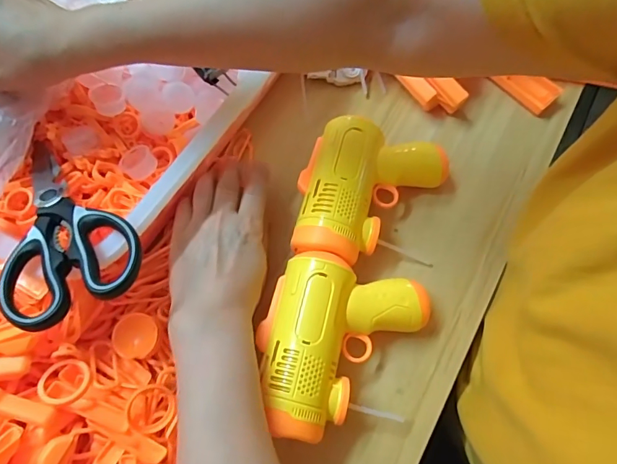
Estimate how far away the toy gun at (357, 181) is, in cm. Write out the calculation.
Edges: (354, 116), (302, 252)
True span ≈ 13.0 cm
Apparent span = √((354 − 302)² + (252 − 116)²) = 146 px
Focal length ≈ 440 px
Depth = focal length × true span / apparent span = 440 × 13.0 / 146 = 39.2 cm
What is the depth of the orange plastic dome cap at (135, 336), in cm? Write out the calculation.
Edges: (111, 336), (158, 336)
True span ≈ 3.7 cm
Apparent span = 158 − 111 = 47 px
Depth = focal length × true span / apparent span = 440 × 3.7 / 47 = 34.6 cm
